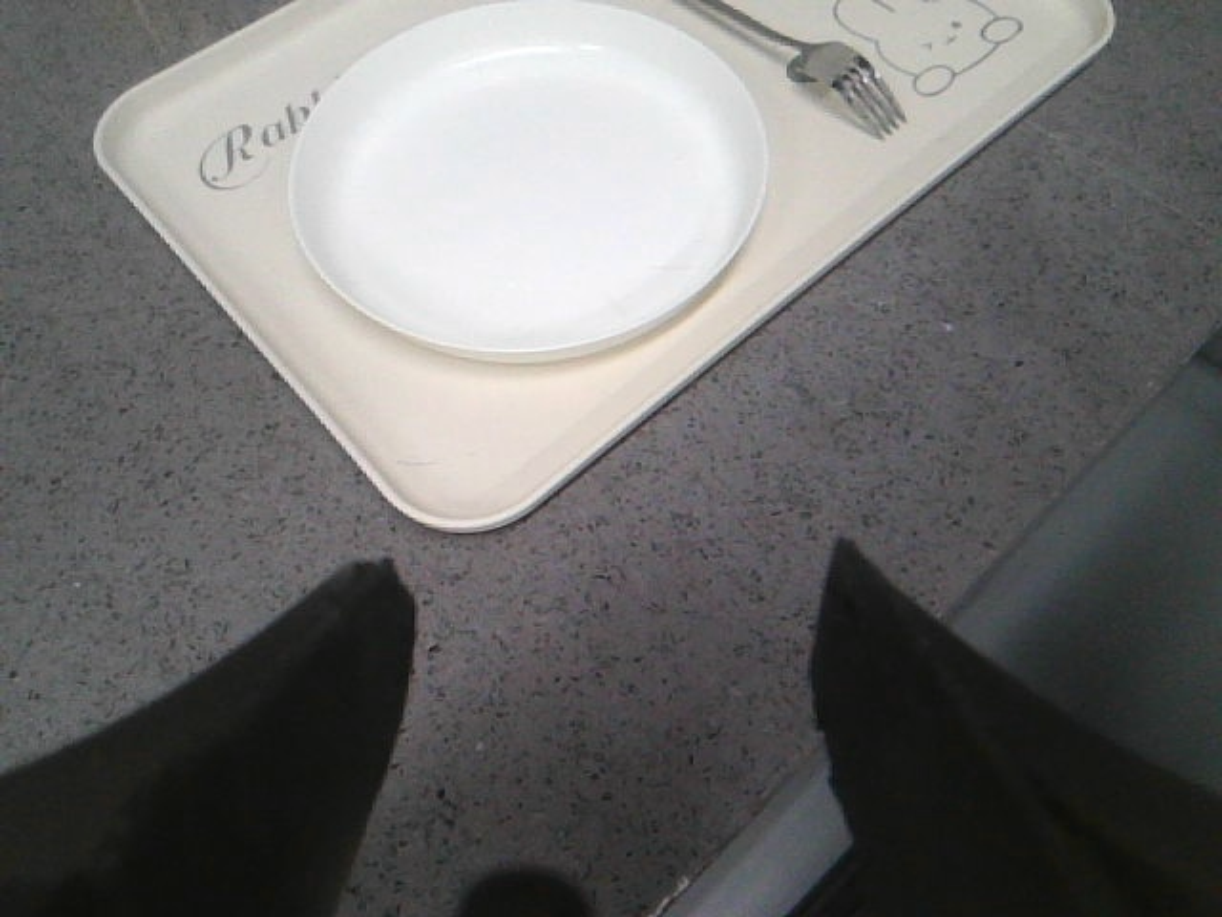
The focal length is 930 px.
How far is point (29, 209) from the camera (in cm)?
38.8
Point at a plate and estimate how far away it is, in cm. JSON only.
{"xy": [527, 180], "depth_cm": 37.9}
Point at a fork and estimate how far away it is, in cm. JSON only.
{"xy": [833, 65], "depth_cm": 39.6}
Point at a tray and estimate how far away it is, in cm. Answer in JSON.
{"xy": [464, 440], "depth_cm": 32.3}
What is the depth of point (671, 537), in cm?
30.4
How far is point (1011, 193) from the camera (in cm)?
37.2
